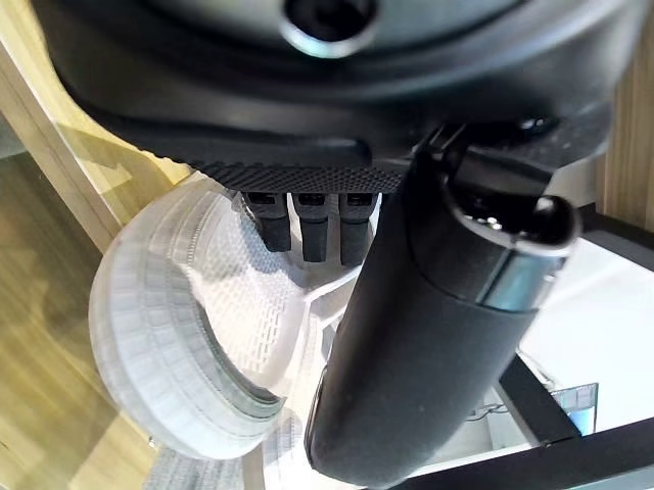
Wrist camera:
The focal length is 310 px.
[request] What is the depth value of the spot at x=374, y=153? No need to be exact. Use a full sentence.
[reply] The camera depth at the spot at x=374, y=153 is 6 cm.
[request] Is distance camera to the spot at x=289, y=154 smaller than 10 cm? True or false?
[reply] True
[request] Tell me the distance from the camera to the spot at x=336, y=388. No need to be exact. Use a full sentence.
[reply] From where the picture was taken, the spot at x=336, y=388 is about 8 cm away.
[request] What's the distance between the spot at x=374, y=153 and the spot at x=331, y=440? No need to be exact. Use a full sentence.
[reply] In the real scene, the spot at x=374, y=153 and the spot at x=331, y=440 are separated by 8 cm, point to point.
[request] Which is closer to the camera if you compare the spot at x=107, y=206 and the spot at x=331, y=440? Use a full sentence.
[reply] The nearer to the camera, of the spot at x=107, y=206 and the spot at x=331, y=440, is the spot at x=331, y=440.
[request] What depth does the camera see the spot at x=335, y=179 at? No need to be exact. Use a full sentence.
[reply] The photo places the spot at x=335, y=179 at a depth of 7 cm.
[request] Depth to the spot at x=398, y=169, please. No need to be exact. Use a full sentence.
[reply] The estimated depth of the spot at x=398, y=169 from the camera is 7 cm.
